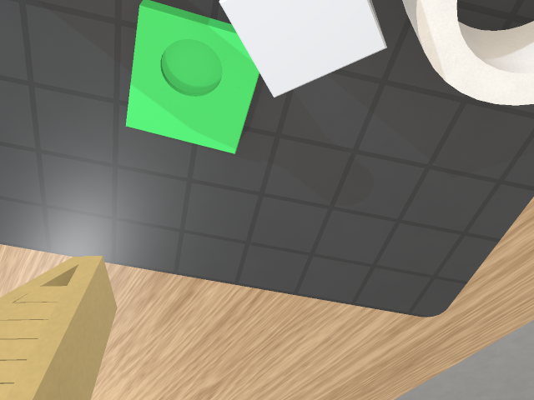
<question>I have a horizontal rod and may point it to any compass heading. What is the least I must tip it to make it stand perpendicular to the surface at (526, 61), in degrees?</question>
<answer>0</answer>
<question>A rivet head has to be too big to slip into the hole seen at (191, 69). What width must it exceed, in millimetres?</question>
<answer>34</answer>
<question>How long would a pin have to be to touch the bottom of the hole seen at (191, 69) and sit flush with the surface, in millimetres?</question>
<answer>3</answer>
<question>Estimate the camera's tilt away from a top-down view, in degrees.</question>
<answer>41</answer>
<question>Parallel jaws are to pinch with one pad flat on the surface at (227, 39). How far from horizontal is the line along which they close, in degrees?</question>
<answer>90</answer>
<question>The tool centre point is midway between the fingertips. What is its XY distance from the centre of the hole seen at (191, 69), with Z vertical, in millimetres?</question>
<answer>85</answer>
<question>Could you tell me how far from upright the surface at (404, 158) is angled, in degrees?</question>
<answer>90</answer>
